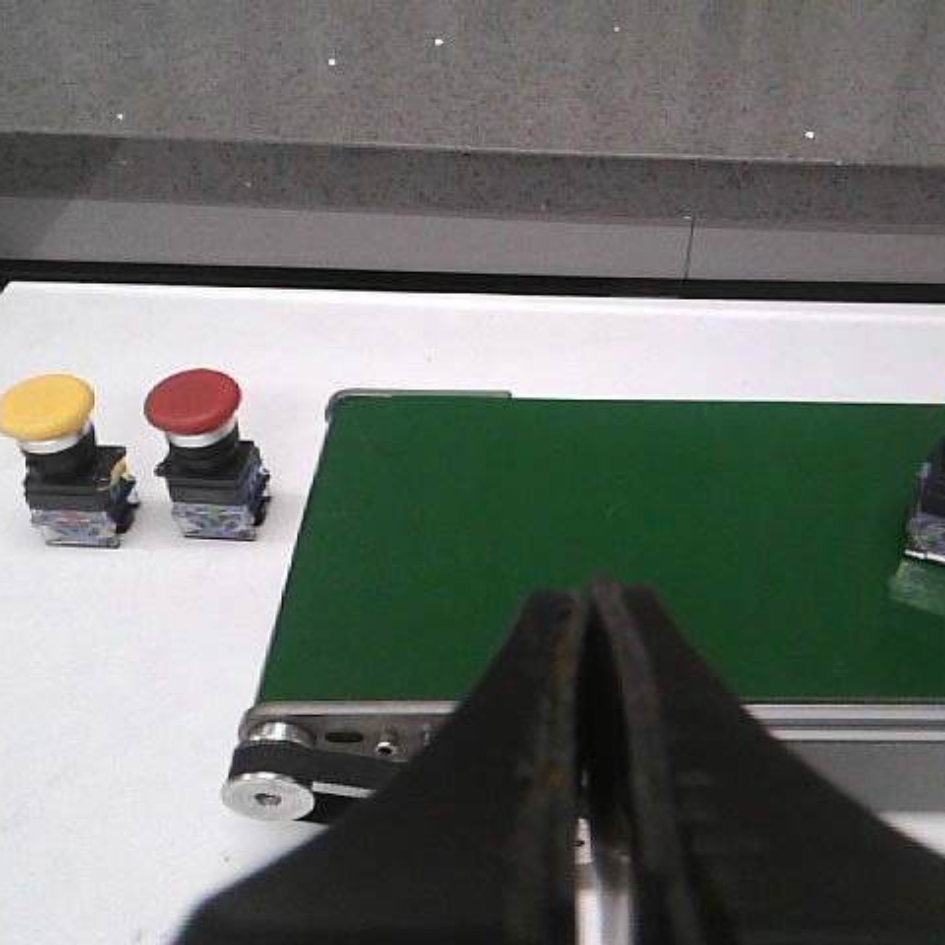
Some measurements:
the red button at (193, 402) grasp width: 37 millimeters
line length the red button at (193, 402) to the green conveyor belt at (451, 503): 120 millimeters
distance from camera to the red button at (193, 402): 402 millimeters
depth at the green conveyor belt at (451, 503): 375 millimeters
